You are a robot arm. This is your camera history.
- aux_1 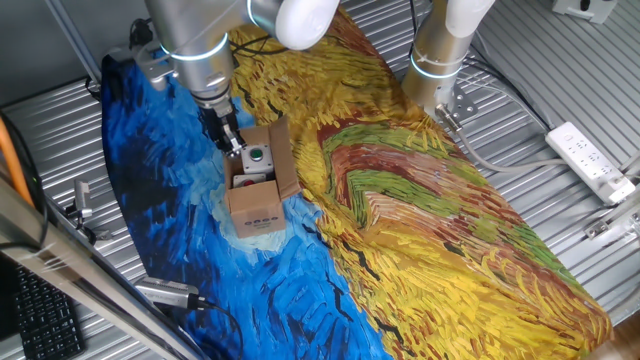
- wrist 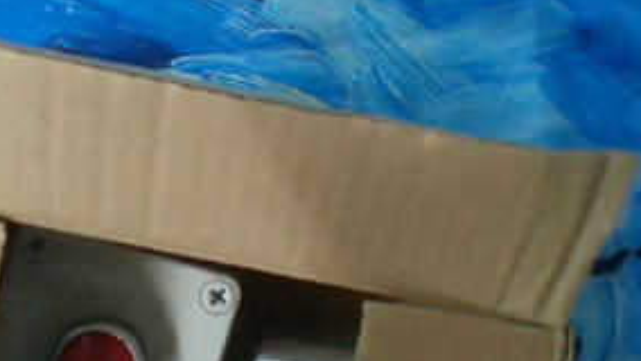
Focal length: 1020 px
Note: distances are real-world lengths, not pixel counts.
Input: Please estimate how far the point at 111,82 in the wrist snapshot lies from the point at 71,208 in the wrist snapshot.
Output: 4.2 centimetres.
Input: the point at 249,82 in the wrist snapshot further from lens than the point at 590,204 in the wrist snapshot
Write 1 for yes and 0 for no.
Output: 1
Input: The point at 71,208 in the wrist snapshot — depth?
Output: 26.2 centimetres.
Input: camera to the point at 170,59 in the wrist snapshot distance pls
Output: 40.7 centimetres.
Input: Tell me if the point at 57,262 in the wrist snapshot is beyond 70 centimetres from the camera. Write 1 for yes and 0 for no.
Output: 0
